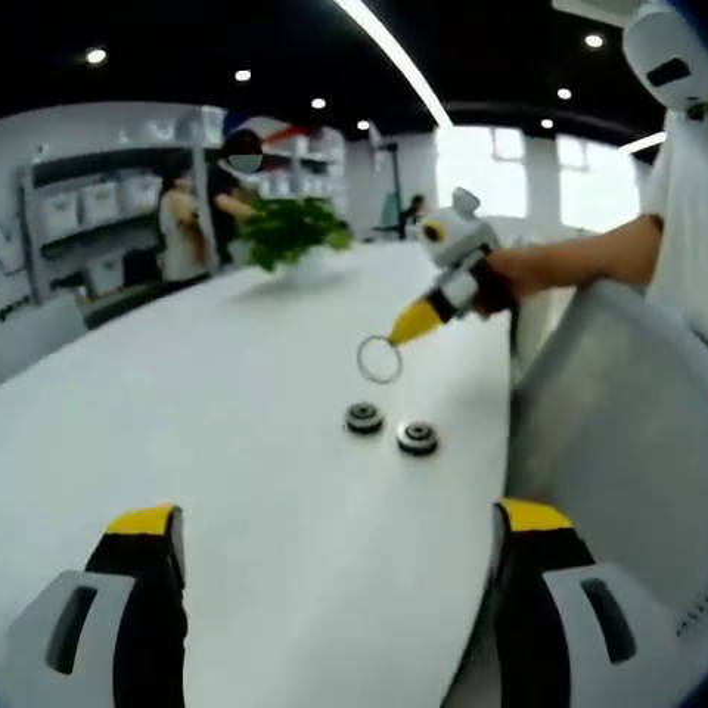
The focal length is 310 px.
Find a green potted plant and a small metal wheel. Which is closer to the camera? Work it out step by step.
Green potted plant: pixel (283, 229), depth ≈ 82.5 cm
Small metal wheel: pixel (362, 419), depth ≈ 33.8 cm
Compare the depths: 33.8 < 82.5
Answer: small metal wheel
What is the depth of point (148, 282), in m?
2.038
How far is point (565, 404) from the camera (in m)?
0.271
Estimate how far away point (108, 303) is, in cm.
179.9
